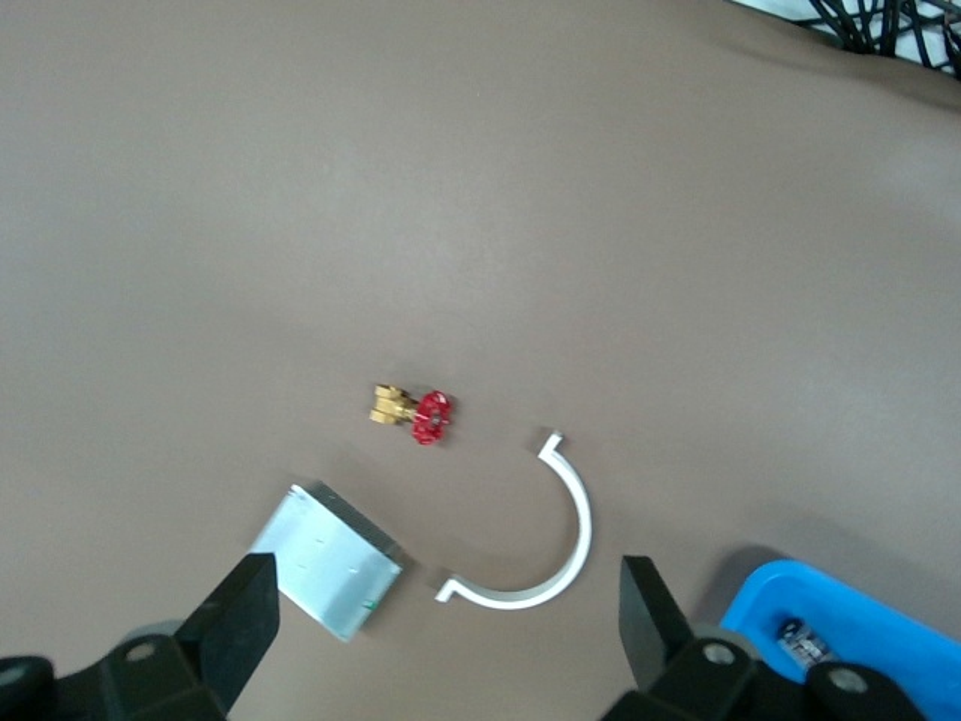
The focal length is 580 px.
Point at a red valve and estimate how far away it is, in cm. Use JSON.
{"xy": [431, 416], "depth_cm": 53.2}
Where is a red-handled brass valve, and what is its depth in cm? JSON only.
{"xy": [395, 409], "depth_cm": 55.4}
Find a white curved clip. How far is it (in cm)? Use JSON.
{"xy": [485, 597], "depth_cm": 55.4}
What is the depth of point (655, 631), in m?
0.12
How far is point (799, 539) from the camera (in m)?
0.52
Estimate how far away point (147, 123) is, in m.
0.61
